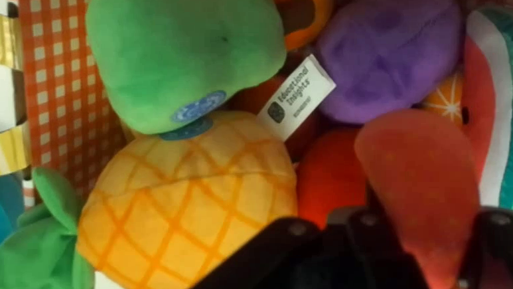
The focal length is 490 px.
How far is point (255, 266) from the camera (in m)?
0.108
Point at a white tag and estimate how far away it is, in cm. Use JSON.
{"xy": [307, 86], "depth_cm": 24.0}
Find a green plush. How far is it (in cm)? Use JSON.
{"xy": [186, 38], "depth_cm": 19.0}
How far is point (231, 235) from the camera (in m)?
0.201
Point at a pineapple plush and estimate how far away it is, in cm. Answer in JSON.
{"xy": [195, 186], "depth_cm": 20.1}
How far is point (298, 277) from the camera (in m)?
0.116
